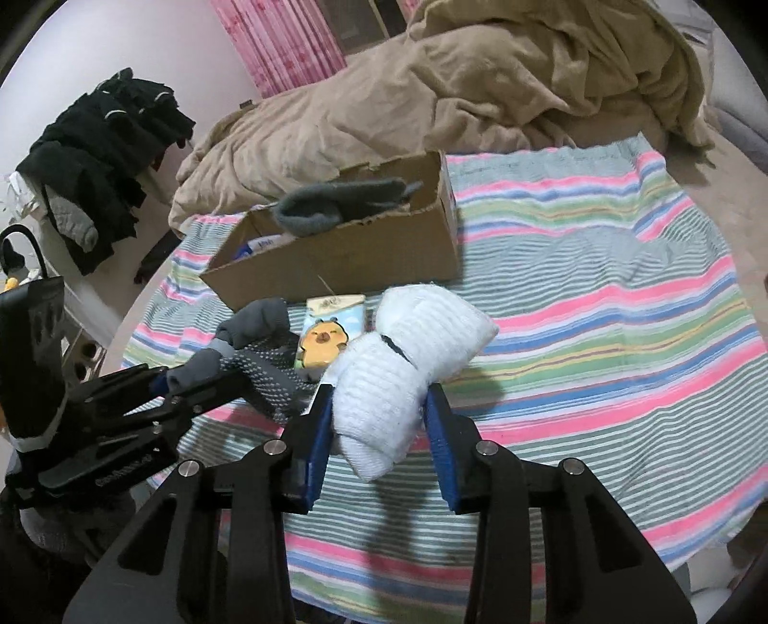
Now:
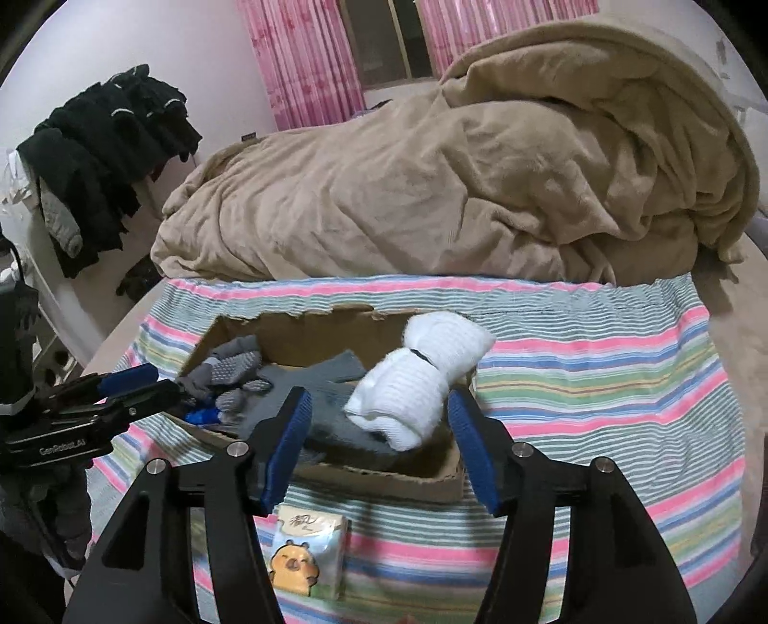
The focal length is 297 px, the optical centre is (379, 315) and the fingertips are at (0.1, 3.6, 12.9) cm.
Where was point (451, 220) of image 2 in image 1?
[425, 114]
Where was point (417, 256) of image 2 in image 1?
[404, 147]
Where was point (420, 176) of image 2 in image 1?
[396, 89]
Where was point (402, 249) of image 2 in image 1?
[392, 144]
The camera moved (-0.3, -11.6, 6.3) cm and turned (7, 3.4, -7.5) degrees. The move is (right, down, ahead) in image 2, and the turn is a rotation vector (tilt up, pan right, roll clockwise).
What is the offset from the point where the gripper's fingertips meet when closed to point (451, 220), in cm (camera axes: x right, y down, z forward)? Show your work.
In image 1: (425, 114)
Lens distortion: too large to triangulate
Estimated depth ~ 29.8 cm
Right of the camera ~ 7.7 cm
Down from the camera ~ -10.1 cm
Offset = (right, down, depth) - fingertips = (7.7, -10.1, 29.8) - (0.1, 3.6, 12.9) = (7.6, -13.7, 16.9) cm
Is that point where the fingertips would close? no
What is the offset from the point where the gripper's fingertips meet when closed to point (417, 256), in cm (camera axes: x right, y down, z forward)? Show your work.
In image 1: (404, 147)
Lens distortion: too large to triangulate
Estimated depth ~ 32.6 cm
Right of the camera ~ 4.3 cm
Down from the camera ~ -6.6 cm
Offset = (right, down, depth) - fingertips = (4.3, -6.6, 32.6) - (0.1, 3.6, 12.9) = (4.2, -10.2, 19.7) cm
Is that point where the fingertips would close? no
